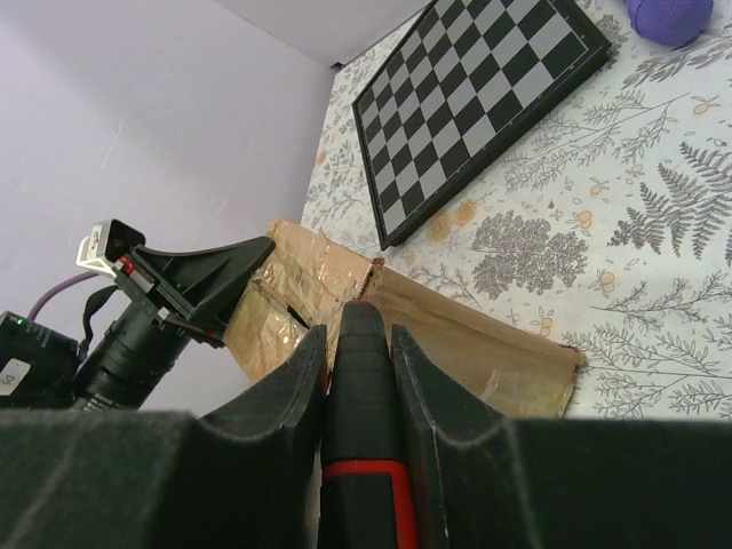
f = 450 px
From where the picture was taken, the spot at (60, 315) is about 0.65 m away.
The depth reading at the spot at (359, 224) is 0.67 m.
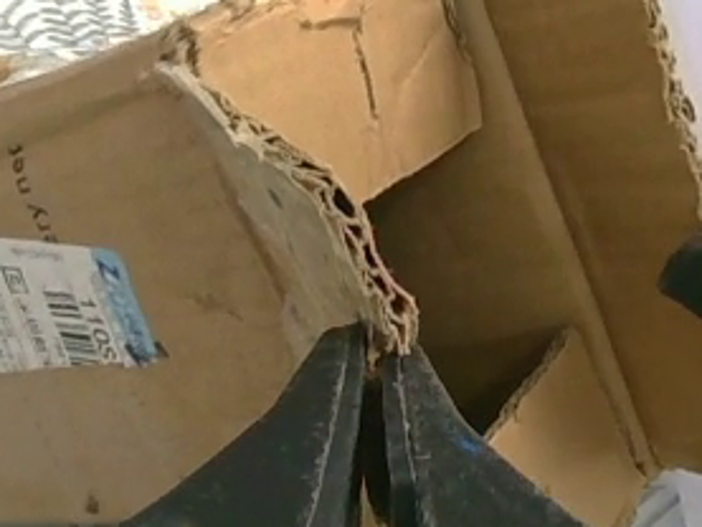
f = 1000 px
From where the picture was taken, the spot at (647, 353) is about 0.25 m away.
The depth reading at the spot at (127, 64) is 0.17 m.
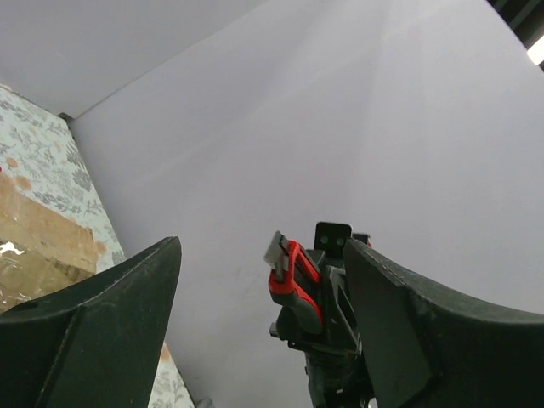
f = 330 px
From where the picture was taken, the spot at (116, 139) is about 0.82 m away.
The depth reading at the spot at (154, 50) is 0.78 m.
